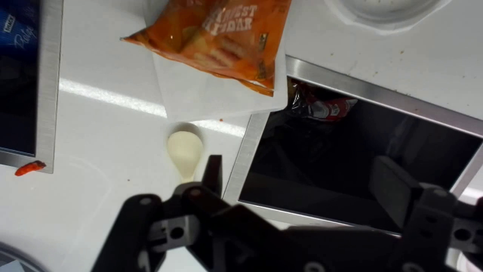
The scene depth at the white spoon at <185, 144> is 0.29m.
The width across the white spoon at <185, 144> works out to 0.04m.
